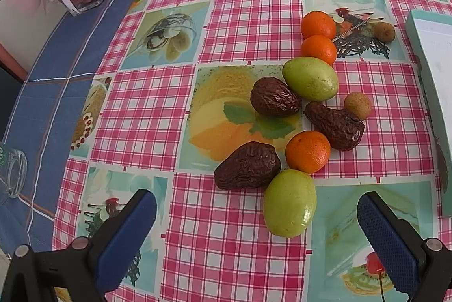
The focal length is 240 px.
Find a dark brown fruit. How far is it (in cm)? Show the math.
Position in the image: (271, 96)
Edge pixels: (255, 82), (289, 115)
Size in pixels = sqrt((289 - 255)**2 + (115 - 82)**2) = 47 px
Real size ~ 4.1 cm
Depth = focal length * real size / size in pixels = 240 * 4.1 / 47 = 20.9 cm
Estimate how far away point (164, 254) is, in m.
0.184
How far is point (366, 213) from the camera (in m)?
0.095
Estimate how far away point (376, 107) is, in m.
0.215
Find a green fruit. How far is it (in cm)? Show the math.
Position in the image: (291, 194)
Edge pixels: (263, 201), (316, 205)
Size in pixels = sqrt((316 - 263)**2 + (205 - 201)**2) = 53 px
Real size ~ 3.8 cm
Depth = focal length * real size / size in pixels = 240 * 3.8 / 53 = 17.2 cm
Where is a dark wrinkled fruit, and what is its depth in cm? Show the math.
Position in the image: (253, 164)
Edge pixels: (245, 143), (248, 187)
Size in pixels = sqrt((248 - 245)**2 + (187 - 143)**2) = 44 px
Real size ~ 3.4 cm
Depth = focal length * real size / size in pixels = 240 * 3.4 / 44 = 18.5 cm
